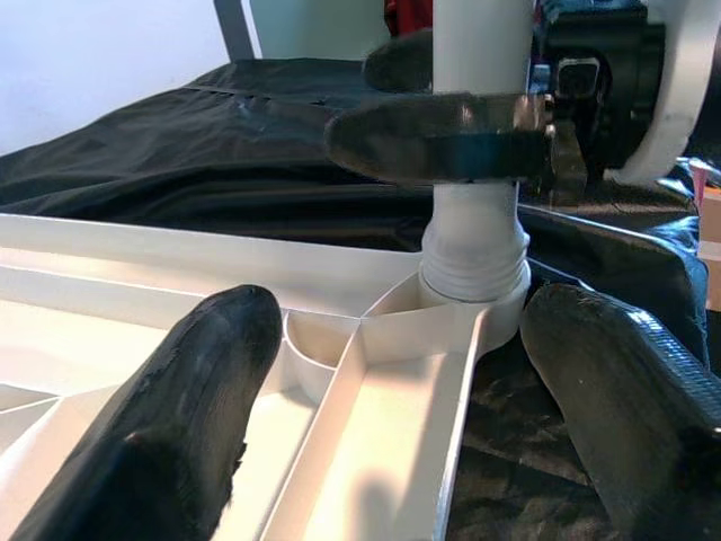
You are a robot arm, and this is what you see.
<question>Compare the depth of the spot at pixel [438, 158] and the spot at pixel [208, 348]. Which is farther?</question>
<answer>Between the spot at pixel [438, 158] and the spot at pixel [208, 348], the more distant from the lens is the spot at pixel [438, 158].</answer>
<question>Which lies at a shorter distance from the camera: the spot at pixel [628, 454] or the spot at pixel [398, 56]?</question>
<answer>Comparing the spot at pixel [628, 454] and the spot at pixel [398, 56], the smaller distance from the camera belongs to the spot at pixel [628, 454].</answer>
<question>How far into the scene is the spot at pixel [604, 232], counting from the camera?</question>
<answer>From the viewpoint of this photo, the spot at pixel [604, 232] is 23.6 cm away.</answer>
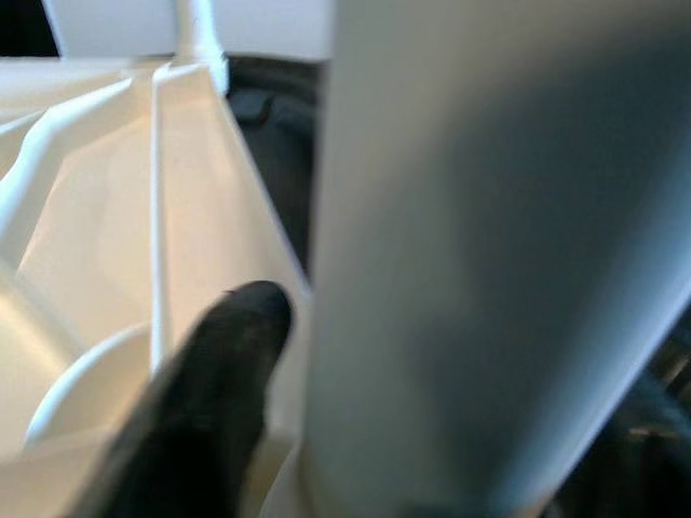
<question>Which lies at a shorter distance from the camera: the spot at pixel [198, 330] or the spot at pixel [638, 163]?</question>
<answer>Comparing the spot at pixel [198, 330] and the spot at pixel [638, 163], the smaller distance from the camera belongs to the spot at pixel [638, 163].</answer>
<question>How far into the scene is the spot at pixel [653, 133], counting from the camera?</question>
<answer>From the viewpoint of this photo, the spot at pixel [653, 133] is 3.9 cm away.</answer>
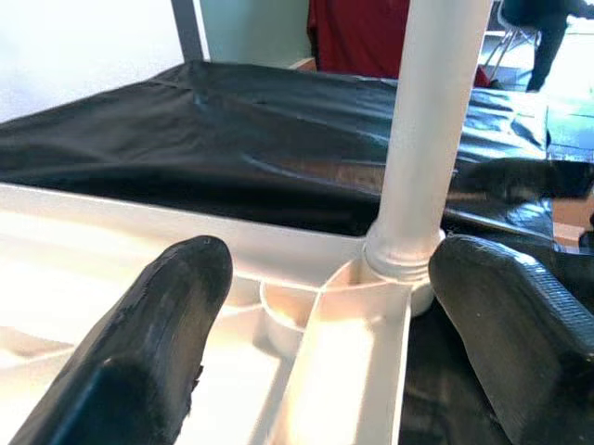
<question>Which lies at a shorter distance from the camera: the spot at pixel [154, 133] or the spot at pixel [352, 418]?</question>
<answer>Comparing the spot at pixel [154, 133] and the spot at pixel [352, 418], the smaller distance from the camera belongs to the spot at pixel [352, 418].</answer>
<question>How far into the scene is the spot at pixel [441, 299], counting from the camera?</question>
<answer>From the viewpoint of this photo, the spot at pixel [441, 299] is 9.8 cm away.</answer>
